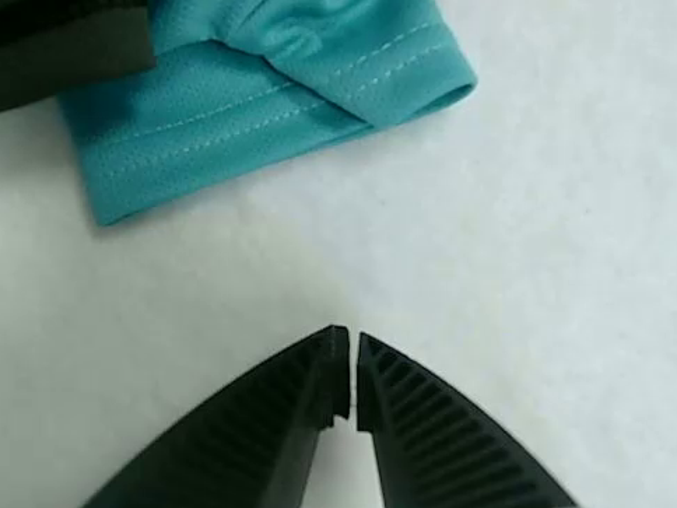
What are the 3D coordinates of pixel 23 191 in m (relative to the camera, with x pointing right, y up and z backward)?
(-0.078, 0.016, -0.164)

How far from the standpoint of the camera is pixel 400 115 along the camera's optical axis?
0.532 ft

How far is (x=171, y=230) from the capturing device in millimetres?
165

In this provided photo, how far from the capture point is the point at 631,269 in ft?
0.560

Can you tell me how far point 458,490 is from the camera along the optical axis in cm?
8.7

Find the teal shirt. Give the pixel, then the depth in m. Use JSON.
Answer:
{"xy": [270, 74], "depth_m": 0.163}

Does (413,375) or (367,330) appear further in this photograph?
(367,330)

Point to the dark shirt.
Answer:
[20, 21]

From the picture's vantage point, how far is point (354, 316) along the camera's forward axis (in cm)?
16.6

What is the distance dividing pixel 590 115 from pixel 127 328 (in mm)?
137

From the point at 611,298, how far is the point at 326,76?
9.8cm

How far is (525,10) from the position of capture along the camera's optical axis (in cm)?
17.8

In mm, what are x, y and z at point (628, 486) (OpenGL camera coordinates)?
(77, -62, -163)

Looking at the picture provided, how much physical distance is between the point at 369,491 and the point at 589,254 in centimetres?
8.7

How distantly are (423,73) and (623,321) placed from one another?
8.6 cm

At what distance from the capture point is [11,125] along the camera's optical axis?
165 millimetres

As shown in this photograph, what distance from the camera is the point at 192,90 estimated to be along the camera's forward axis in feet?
0.526

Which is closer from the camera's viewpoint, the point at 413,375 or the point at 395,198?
the point at 413,375
